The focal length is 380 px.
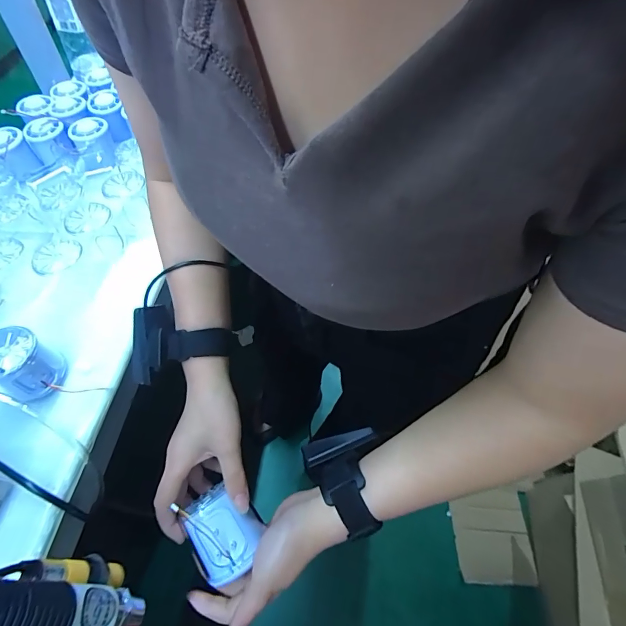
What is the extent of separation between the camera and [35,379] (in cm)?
33.9

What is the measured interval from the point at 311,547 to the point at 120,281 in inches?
14.76

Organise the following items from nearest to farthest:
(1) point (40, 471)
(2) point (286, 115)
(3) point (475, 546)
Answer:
(2) point (286, 115), (1) point (40, 471), (3) point (475, 546)

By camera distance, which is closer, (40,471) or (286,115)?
(286,115)

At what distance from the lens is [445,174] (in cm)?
12.6

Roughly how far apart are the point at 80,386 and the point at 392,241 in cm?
39.6

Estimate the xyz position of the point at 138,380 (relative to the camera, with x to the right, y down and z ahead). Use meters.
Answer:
(-0.156, 0.060, 0.321)

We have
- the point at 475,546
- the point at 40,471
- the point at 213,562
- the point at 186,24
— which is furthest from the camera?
the point at 475,546

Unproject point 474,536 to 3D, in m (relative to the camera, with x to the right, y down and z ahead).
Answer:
(0.395, 0.558, 0.989)

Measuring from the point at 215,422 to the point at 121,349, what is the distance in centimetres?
22.4

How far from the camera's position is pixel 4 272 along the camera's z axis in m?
0.443

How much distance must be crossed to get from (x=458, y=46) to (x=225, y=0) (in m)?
0.085

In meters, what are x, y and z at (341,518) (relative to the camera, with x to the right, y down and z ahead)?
(0.019, 0.149, 0.276)

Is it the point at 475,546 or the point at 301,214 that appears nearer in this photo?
the point at 301,214

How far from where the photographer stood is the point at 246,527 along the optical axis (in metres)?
0.294

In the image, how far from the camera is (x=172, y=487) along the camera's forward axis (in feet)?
0.945

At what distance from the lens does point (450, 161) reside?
0.402ft

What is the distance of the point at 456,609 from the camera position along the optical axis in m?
0.916

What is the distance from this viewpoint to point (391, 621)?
2.950 feet

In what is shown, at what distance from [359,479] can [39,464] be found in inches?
11.61

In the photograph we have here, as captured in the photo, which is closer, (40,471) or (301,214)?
(301,214)

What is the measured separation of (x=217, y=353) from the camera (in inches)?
12.64
